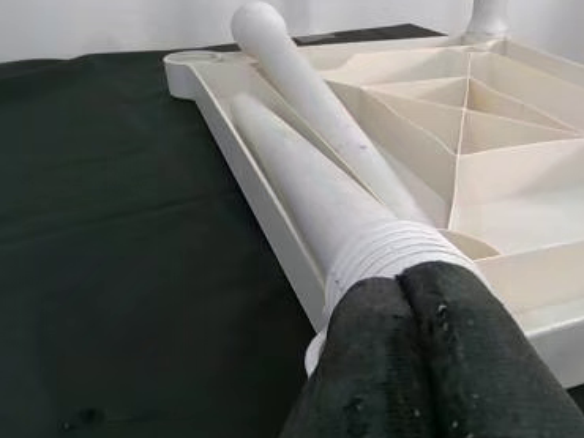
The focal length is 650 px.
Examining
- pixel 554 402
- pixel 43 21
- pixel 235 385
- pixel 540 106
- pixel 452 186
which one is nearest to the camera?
pixel 554 402

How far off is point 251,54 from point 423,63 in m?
0.148

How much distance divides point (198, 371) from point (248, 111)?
20.6cm

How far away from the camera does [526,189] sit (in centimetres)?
35.6

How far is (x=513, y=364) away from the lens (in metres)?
0.064

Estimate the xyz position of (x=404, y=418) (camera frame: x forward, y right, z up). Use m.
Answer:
(0.061, 0.011, -0.019)

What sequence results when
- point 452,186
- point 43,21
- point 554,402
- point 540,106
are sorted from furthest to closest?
point 43,21 → point 540,106 → point 452,186 → point 554,402

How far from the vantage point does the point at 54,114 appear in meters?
0.556

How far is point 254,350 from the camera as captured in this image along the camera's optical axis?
268mm

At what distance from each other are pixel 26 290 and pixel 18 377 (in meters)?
0.064

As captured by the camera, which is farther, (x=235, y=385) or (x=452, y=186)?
(x=452, y=186)

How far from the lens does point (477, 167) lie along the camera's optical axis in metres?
0.346

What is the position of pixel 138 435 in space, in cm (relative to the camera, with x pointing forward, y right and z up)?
(23.1, -5.3, -7.6)

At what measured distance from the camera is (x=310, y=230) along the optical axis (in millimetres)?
242

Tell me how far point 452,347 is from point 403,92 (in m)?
0.463

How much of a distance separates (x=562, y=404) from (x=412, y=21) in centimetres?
84.2

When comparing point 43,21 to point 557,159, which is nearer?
point 557,159

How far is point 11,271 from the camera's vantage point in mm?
332

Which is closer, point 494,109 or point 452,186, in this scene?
point 452,186

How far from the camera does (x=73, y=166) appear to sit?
451 mm

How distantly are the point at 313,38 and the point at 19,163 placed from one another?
426 mm

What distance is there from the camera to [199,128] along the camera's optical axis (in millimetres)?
503

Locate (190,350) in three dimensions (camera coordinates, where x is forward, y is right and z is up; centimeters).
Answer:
(27.1, -4.1, -5.5)
